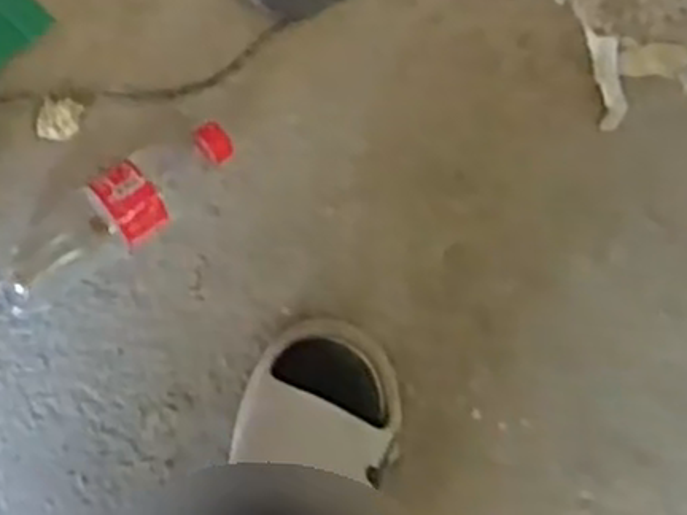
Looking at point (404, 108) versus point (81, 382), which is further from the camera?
point (404, 108)

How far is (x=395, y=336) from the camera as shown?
841 millimetres

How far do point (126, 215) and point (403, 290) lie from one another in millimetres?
216

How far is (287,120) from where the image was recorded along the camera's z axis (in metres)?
0.848

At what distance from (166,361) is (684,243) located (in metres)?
0.412

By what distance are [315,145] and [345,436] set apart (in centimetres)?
21.4

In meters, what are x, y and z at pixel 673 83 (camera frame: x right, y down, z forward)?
(0.249, -0.137, 0.938)

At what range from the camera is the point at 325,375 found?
811mm

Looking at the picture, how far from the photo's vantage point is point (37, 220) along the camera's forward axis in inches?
30.97

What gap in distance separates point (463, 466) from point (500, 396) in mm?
62

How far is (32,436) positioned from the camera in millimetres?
772

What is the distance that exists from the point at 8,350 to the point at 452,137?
0.366m

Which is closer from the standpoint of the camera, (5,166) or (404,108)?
(5,166)

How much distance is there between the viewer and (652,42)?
0.939 m

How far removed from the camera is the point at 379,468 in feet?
2.673

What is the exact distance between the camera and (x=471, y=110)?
0.890 metres

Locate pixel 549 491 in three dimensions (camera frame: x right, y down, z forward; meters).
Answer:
(0.145, 0.172, 0.883)

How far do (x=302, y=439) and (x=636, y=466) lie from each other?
26.7cm

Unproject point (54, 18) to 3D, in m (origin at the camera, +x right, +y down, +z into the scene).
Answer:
(-0.209, -0.175, 0.791)

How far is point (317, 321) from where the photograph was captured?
822mm
